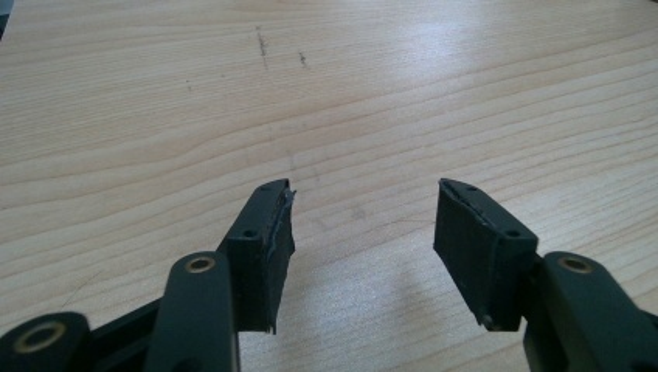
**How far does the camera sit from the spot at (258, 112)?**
Roughly 17.1 centimeters.

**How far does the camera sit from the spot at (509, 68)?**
Roughly 18.6 centimeters.

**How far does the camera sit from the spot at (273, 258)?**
Roughly 8.1 centimeters.

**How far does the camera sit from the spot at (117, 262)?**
Roughly 13.0 centimeters.

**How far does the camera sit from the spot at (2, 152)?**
Roughly 16.0 centimeters.

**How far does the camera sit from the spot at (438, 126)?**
Roughly 16.4 centimeters.

